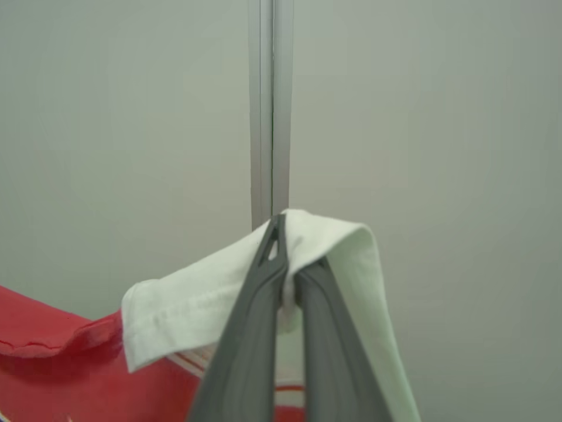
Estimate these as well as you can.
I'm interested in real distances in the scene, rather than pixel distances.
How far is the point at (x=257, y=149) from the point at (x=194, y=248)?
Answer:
roughly 22.6 centimetres
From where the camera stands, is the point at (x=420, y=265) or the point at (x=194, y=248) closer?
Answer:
the point at (x=420, y=265)
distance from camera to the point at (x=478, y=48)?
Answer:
roughly 37.1 centimetres
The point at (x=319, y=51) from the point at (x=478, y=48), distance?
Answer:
roughly 22.1 centimetres
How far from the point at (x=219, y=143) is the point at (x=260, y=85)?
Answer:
roughly 11.9 centimetres
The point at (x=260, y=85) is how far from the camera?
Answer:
roughly 46.3 centimetres
